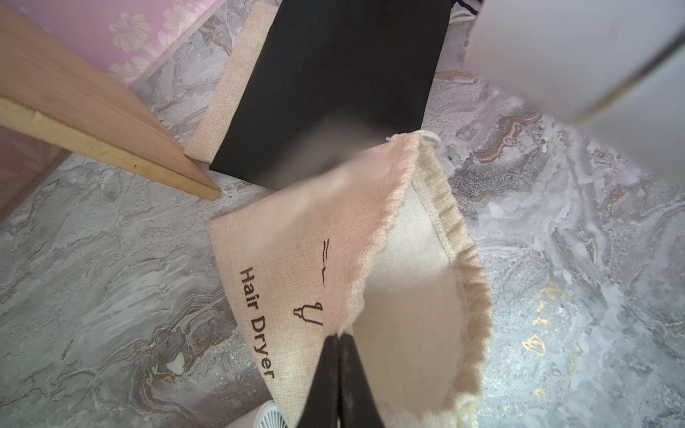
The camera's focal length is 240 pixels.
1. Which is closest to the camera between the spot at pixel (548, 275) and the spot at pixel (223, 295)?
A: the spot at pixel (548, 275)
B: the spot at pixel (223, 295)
A
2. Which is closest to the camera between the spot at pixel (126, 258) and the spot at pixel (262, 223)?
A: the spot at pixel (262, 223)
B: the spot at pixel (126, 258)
A
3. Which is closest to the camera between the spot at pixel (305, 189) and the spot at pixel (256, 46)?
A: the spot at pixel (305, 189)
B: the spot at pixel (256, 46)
A
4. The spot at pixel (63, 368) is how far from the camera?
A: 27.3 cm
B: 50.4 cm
A
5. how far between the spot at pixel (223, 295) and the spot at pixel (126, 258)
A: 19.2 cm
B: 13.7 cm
B
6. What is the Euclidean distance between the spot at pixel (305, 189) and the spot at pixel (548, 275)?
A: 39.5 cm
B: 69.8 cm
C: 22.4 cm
C
